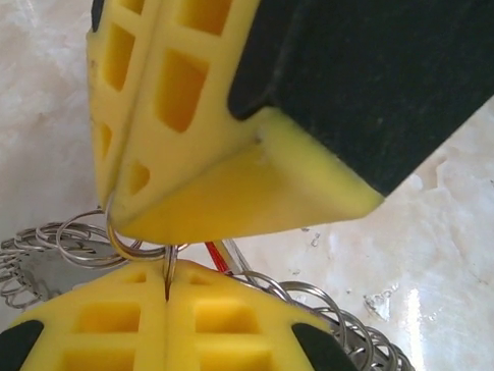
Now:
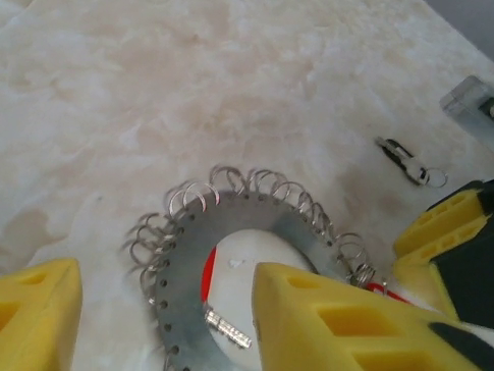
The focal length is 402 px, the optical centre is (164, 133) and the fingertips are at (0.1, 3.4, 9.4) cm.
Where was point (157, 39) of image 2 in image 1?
[6, 147]
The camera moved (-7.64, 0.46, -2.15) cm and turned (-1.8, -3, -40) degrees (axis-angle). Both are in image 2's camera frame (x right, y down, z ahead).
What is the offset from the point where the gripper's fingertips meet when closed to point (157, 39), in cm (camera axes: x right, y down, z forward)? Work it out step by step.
In image 1: (6, 147)
Lens distortion: small
Without the rotation = (6, 147) rotated by (1.8, 3, 40) degrees = (59, 39)
Parallax in x = 59 - 157 = -98 px
Pixels from centre = 59 - 164 = -105 px
Depth = (focal length * move right - pixels from centre * move ahead) / parallax = (402 * (-7.64) - (-105) * (-2.15)) / (-98) = (-3071.28 - 225.75) / (-98) = -3297.03 / (-98) = 33.6 cm
Right of the camera = (x - centre x) * depth / focal length = (157 - 164) * 33.6 / 402 = -0.6 cm
Down from the camera = (y - centre y) * depth / focal length = (39 - 133) * 33.6 / 402 = -7.9 cm
From the fingertips = (right, down, depth) - fingertips = (-0.6, -7.9, 33.6) - (0.1, 3.4, 9.4) = (-0.7, -11.3, 24.2) cm
Between the fingers? no
